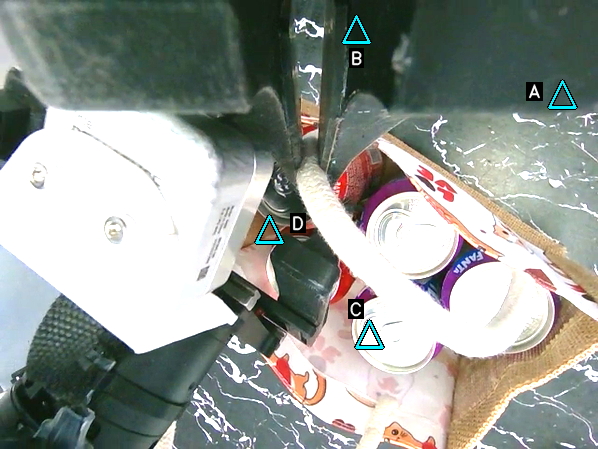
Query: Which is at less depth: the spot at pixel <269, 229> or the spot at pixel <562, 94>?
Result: spot at pixel <562, 94>
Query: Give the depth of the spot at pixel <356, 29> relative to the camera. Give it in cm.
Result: 6.3
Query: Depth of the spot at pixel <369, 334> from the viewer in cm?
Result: 24.4
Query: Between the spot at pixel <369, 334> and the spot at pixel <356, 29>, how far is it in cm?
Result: 21.3
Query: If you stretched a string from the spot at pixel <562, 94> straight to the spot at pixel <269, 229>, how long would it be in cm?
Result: 28.1
